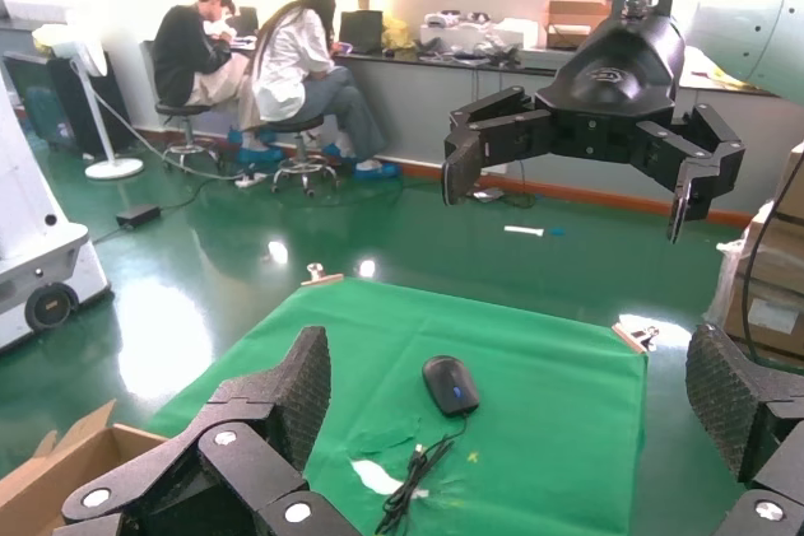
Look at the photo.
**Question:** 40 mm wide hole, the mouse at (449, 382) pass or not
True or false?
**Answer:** false

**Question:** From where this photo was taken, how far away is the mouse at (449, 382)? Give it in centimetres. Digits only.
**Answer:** 72.3

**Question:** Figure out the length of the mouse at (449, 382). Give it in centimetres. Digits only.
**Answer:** 8.7

